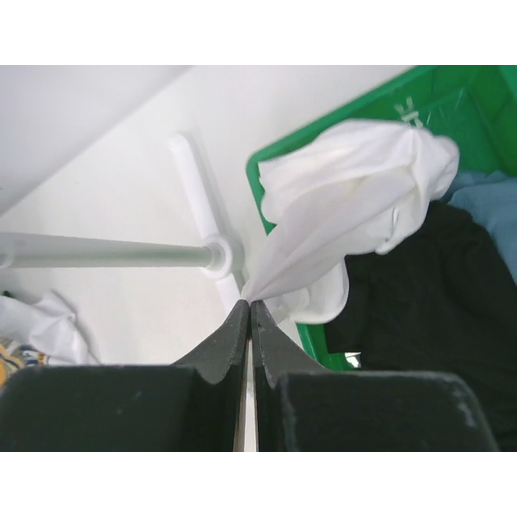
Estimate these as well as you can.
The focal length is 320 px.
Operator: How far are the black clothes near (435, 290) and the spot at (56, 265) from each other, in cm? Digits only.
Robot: 29.6
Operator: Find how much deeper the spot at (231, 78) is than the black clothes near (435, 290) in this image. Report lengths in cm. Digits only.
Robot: 17.5
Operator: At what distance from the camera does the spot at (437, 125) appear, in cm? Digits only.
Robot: 32.9
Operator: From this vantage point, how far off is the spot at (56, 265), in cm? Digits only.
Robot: 22.8
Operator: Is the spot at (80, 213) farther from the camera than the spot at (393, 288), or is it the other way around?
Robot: spot at (80, 213)
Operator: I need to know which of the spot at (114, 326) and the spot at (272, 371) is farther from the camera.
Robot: spot at (114, 326)
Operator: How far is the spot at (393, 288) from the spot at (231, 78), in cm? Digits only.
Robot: 35.5
